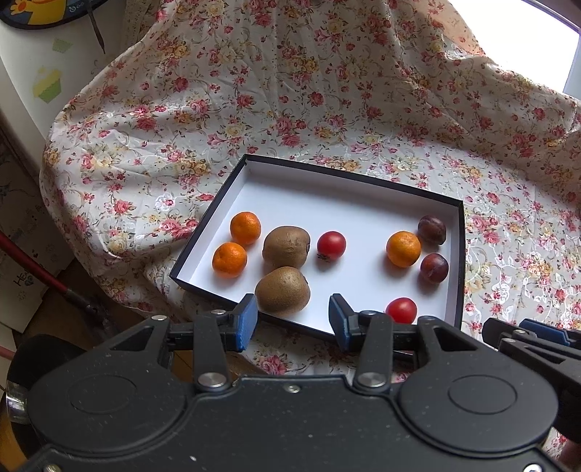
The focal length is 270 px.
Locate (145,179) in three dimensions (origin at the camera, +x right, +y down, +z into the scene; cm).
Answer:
(-21.4, -8.2, 34.5)

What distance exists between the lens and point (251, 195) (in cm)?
38.8

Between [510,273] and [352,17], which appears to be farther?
[352,17]

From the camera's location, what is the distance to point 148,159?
342 millimetres

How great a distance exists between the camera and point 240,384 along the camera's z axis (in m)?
0.059

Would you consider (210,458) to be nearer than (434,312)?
Yes

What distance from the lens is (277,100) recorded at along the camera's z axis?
41.0 cm

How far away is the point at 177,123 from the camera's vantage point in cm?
35.7

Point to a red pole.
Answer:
[43, 275]

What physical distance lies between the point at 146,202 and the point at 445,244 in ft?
1.351

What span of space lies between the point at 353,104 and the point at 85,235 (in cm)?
47.7

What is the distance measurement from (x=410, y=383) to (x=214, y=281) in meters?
0.290

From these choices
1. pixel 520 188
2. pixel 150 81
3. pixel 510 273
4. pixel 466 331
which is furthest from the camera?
pixel 520 188

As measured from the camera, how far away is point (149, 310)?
0.378 metres

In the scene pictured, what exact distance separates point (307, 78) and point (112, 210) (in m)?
0.366

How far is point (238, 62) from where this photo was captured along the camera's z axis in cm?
36.1

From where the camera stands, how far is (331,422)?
0.155 ft

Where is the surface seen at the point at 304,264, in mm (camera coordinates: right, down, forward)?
(13, 34, 320)
